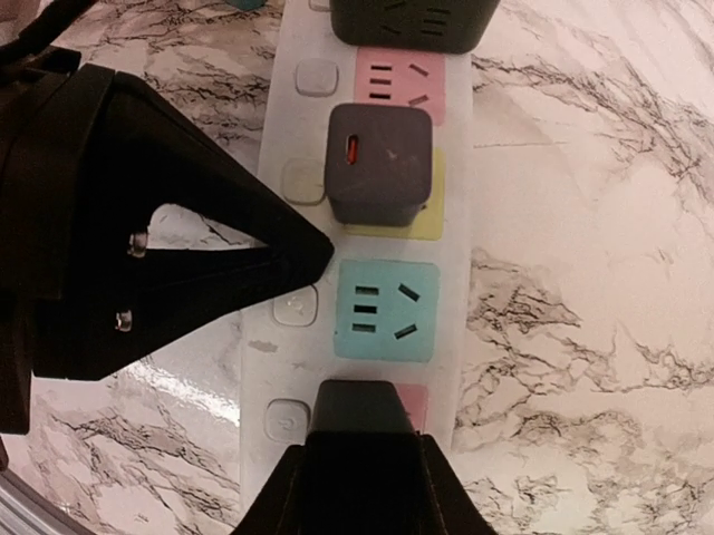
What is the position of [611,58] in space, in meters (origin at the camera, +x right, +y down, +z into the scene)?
(0.150, -0.117, 0.162)

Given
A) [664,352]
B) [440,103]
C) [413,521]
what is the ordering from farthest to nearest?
[664,352] → [440,103] → [413,521]

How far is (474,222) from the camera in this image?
6.26 inches

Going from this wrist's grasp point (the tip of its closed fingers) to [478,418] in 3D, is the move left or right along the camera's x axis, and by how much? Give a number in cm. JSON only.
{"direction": "right", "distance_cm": 5.6}

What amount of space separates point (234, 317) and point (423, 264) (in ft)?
0.273

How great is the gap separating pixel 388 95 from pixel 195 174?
3.50 inches

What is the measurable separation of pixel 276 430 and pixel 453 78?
5.73 inches

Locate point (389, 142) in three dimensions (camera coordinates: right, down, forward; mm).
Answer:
(11, -32, 97)

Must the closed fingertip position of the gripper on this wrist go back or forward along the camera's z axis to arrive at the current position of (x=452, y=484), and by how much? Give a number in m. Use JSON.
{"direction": "back", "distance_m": 0.023}

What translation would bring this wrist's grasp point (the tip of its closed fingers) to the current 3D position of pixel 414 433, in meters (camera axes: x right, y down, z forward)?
(0.013, -0.015, -0.016)

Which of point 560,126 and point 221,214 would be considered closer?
point 221,214

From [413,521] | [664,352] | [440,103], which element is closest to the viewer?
[413,521]

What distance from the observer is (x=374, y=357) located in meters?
0.127

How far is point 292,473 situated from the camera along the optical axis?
0.246 ft

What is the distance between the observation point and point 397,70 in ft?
0.434

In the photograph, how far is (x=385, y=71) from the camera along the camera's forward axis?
0.434 feet

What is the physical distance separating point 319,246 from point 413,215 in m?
0.029

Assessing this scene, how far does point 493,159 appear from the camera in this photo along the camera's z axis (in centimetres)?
16.0

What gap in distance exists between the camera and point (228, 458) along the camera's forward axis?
0.512 ft

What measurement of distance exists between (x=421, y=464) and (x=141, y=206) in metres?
0.078

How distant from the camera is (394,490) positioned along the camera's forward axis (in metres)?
0.071

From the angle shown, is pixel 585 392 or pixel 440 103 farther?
pixel 585 392

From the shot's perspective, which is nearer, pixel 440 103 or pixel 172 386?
pixel 440 103

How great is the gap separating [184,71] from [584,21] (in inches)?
8.81

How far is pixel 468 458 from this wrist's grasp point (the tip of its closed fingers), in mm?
88

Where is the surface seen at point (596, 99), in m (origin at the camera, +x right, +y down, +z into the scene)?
(0.130, -0.087, 0.160)

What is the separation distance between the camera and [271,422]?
12.6cm
